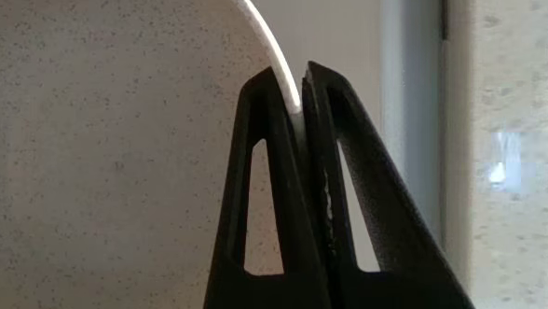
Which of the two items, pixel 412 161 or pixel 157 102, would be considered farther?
pixel 412 161

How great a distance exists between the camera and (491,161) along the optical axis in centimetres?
26.6

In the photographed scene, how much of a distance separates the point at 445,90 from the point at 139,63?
0.547ft

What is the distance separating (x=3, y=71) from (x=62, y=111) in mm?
22

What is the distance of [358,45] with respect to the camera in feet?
0.91

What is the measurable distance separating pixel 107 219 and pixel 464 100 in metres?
0.16

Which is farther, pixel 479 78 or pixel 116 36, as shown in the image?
pixel 479 78

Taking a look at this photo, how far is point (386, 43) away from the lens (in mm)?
288

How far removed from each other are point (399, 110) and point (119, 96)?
0.16m

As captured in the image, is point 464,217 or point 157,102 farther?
point 464,217

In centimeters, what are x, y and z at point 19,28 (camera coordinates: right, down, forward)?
(-7.9, -3.9, 18.4)

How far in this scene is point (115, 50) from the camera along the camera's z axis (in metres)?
0.19

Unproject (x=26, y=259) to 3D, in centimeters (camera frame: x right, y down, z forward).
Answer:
(-8.3, 3.5, 20.3)

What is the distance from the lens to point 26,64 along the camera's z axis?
0.19m

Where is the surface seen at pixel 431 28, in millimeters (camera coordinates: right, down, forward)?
(78, -63, 303)

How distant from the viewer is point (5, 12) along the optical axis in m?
0.18

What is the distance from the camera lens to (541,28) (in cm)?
25.0

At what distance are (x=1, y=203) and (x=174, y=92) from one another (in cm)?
7.2

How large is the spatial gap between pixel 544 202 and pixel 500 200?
1.8 centimetres

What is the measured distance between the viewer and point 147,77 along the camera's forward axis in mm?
188

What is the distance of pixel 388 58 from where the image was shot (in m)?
0.29
